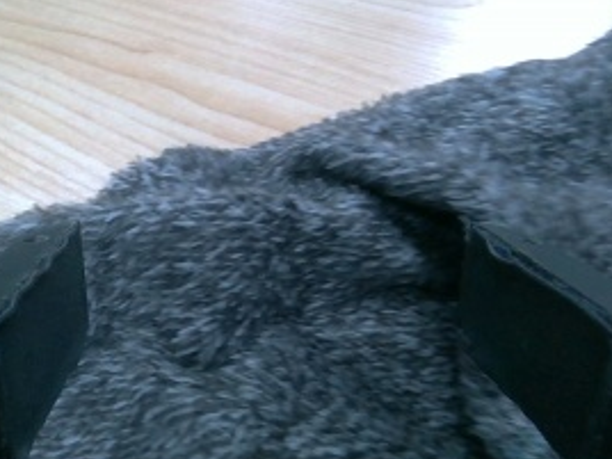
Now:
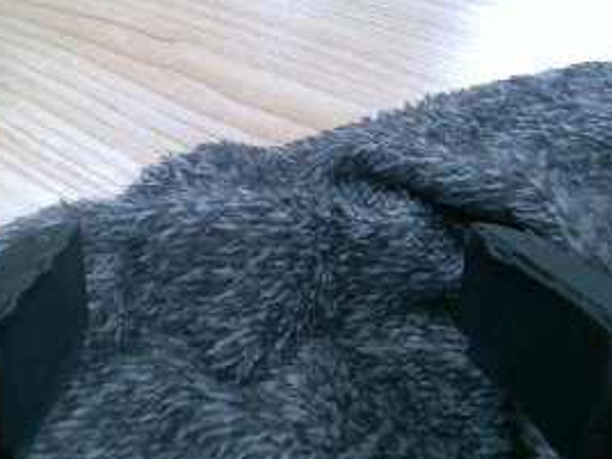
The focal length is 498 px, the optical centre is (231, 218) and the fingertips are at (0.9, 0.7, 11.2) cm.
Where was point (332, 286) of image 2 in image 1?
[289, 276]
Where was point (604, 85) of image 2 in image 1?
[542, 81]
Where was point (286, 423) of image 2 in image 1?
[242, 401]
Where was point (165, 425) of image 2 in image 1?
[135, 410]
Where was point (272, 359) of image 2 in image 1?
[233, 345]
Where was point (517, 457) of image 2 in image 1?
[462, 428]
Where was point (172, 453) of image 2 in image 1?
[141, 435]
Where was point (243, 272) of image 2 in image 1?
[202, 266]
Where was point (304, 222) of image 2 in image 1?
[259, 217]
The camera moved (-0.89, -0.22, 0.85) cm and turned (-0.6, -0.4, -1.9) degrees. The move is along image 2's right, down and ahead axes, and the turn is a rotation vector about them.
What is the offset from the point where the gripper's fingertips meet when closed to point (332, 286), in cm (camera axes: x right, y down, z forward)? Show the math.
Same point in image 1: (289, 276)
Lens distortion: small
Corrected for the turn = (289, 276) rotated by (0.6, 0.4, 1.9) degrees = (291, 273)
Parallax in x = 291 − 332 = -41 px
Pixels from centre = 291 − 231 = 60 px
Depth = (focal length × move right − pixels from centre × move ahead) / parallax = (498 × (-0.89) − 60 × 0.85) / (-41) = (-443.22 − 51) / (-41) = -494.22 / (-41) = 12.1 cm
Right of the camera = (x − centre x) × depth / focal length = (332 − 231) × 12.1 / 498 = 2.5 cm
Down from the camera = (y − centre y) × depth / focal length = (286 − 218) × 12.1 / 498 = 1.7 cm
Offset = (right, down, depth) − fingertips = (2.5, 1.7, 12.1) − (0.9, 0.7, 11.2) = (1.6, 1.0, 0.9) cm
Would closing now pinch that exact spot? maybe
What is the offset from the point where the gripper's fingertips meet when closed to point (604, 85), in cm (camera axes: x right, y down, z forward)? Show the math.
Same point in image 1: (542, 81)
Lens distortion: small
Corrected for the turn = (542, 81) rotated by (0.6, 0.4, 1.9) degrees = (552, 85)
Parallax in x = 552 − 604 = -52 px
Pixels from centre = 552 − 231 = 321 px
Depth = (focal length × move right − pixels from centre × move ahead) / parallax = (498 × (-0.89) − 321 × 0.85) / (-52) = (-443.22 − 272.85) / (-52) = -716.07 / (-52) = 13.8 cm
Right of the camera = (x − centre x) × depth / focal length = (604 − 231) × 13.8 / 498 = 10.3 cm
Down from the camera = (y − centre y) × depth / focal length = (85 − 218) × 13.8 / 498 = -3.7 cm
Offset = (right, down, depth) − fingertips = (10.3, -3.7, 13.8) − (0.9, 0.7, 11.2) = (9.4, -4.4, 2.6) cm
Would closing now pinch that exact spot? no
